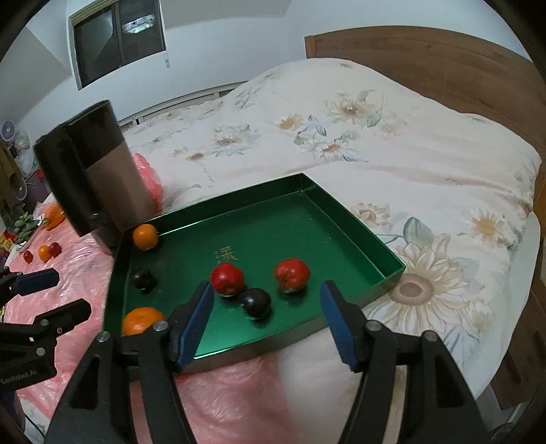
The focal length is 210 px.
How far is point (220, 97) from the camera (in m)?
1.674
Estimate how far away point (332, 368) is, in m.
0.135
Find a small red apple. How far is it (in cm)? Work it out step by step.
Position in the image: (292, 273)
Edge pixels: (277, 281), (308, 267)
Apparent size = √((308 - 277)² + (281 - 267)²) = 34 px
Actual size ≈ 3.1 cm
Depth = focal length · actual size / apparent size = 210 · 3.1 / 34 = 19.1 cm
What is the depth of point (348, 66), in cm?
59.8
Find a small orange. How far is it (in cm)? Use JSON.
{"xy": [141, 318], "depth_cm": 14.9}
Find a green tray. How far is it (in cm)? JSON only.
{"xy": [270, 222], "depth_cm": 28.7}
